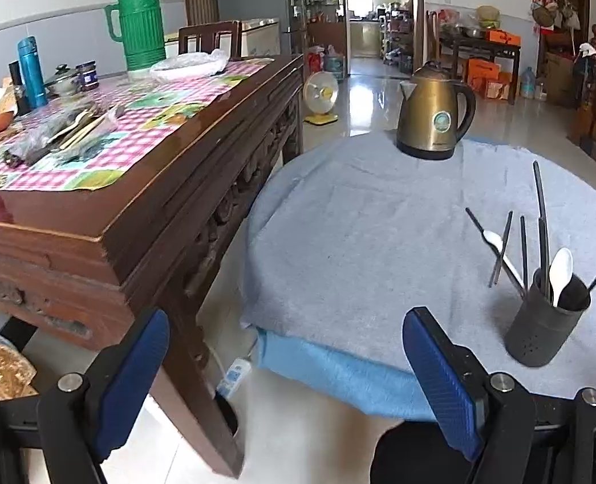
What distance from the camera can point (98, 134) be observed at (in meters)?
0.436

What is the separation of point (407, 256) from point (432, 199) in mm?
189

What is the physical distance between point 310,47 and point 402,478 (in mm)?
4599

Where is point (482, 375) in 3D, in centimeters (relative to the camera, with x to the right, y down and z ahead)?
(4.8, 3.5, 7.8)

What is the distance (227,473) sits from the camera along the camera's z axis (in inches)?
27.15

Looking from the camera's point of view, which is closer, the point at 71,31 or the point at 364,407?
the point at 364,407

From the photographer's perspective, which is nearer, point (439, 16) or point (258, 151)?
point (258, 151)

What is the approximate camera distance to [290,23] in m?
2.587

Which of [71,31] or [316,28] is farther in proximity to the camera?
[316,28]

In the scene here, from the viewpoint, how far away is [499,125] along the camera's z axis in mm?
2776

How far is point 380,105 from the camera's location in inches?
124.02

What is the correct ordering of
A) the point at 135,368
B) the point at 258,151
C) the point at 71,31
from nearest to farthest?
the point at 135,368 → the point at 258,151 → the point at 71,31

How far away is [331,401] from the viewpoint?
0.906 metres

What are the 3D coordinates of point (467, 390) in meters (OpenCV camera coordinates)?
(0.042, 0.037, 0.073)

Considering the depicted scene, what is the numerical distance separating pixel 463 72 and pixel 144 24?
164.50 inches

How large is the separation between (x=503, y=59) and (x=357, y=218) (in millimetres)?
4375

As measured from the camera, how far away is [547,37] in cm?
334.2

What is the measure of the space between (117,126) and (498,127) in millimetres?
3228

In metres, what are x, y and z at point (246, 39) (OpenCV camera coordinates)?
(-0.259, -1.044, 1.582)

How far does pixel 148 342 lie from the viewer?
0.318ft

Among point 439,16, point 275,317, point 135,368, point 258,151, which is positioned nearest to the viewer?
point 135,368

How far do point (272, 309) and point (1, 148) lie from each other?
0.590 meters

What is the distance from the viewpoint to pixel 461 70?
373.5cm
